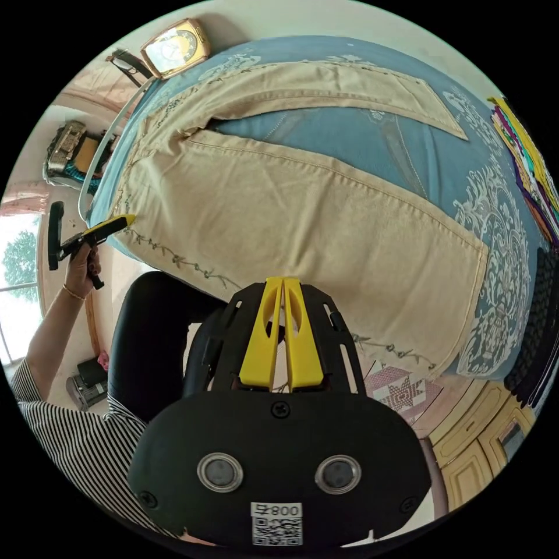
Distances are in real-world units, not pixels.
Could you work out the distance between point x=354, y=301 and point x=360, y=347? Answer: 6.0 cm
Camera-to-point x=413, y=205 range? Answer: 15.3 cm
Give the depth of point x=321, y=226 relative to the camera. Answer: 18.5 cm
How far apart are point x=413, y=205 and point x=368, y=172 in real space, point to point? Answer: 7.4 cm
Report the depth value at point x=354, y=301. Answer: 17.9 cm
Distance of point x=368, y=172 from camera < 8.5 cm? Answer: Nope
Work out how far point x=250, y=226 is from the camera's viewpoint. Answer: 20.6 cm
